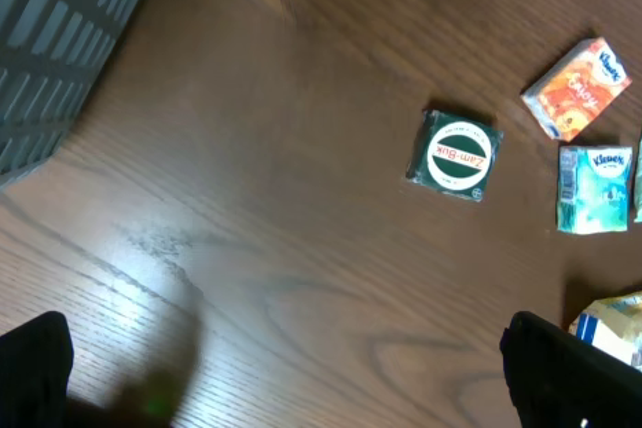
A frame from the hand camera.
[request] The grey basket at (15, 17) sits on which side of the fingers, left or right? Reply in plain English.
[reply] Should be left.
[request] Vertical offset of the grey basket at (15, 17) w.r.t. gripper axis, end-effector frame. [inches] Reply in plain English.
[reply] 2.1in up in the wrist view.
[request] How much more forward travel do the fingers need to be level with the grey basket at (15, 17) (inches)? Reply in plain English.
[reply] Roughly 4.3in.
